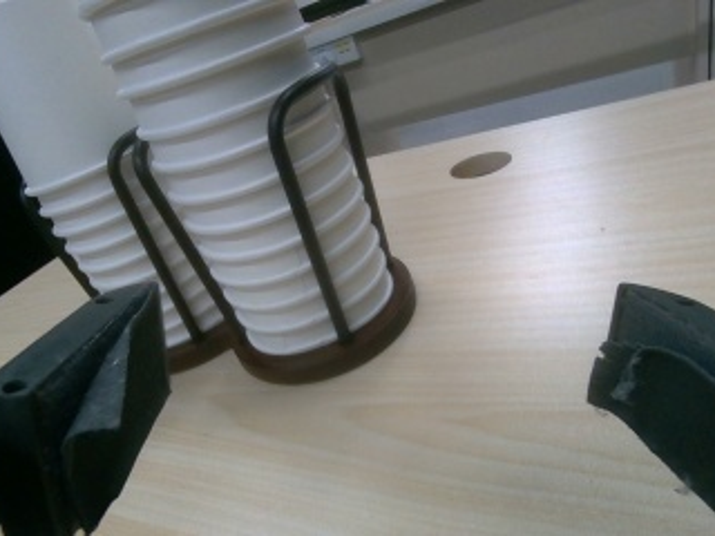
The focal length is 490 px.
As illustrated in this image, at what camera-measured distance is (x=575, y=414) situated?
165 millimetres

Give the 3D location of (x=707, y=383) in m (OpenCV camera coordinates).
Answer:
(0.049, 0.016, 0.070)

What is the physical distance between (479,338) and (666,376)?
0.13 meters

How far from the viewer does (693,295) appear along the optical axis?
0.620ft

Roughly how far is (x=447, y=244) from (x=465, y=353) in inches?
3.48

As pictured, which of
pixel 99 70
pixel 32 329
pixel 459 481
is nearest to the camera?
pixel 459 481

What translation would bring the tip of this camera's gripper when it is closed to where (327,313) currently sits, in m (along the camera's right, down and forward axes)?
(-0.019, 0.016, 0.122)

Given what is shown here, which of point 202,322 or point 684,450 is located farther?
point 202,322

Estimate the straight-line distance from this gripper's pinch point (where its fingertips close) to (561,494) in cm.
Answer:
8.8

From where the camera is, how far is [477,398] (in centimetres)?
18.3

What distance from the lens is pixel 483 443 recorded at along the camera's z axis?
167 millimetres

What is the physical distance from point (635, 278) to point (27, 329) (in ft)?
1.38

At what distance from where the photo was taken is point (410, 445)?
177 mm

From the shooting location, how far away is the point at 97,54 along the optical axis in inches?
8.86

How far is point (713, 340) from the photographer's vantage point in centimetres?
7.2

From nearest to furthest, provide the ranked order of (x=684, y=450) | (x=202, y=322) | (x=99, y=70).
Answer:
(x=684, y=450) < (x=99, y=70) < (x=202, y=322)

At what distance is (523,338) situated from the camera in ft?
0.66

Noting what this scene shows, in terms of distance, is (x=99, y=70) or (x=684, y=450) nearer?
(x=684, y=450)

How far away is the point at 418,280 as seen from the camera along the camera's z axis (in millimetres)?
259

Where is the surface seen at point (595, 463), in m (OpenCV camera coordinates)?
(0.072, 0.059, 0.149)

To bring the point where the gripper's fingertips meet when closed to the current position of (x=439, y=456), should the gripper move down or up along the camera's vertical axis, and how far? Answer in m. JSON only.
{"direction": "down", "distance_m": 0.059}

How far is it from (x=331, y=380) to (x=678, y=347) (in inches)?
6.27

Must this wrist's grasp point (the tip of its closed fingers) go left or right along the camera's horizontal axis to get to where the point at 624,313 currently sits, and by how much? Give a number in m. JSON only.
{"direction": "right", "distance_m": 0.043}

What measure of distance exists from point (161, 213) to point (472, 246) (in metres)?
0.16

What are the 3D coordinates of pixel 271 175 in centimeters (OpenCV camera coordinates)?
(-3.5, -3.8, 19.7)

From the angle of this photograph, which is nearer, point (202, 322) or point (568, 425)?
point (568, 425)
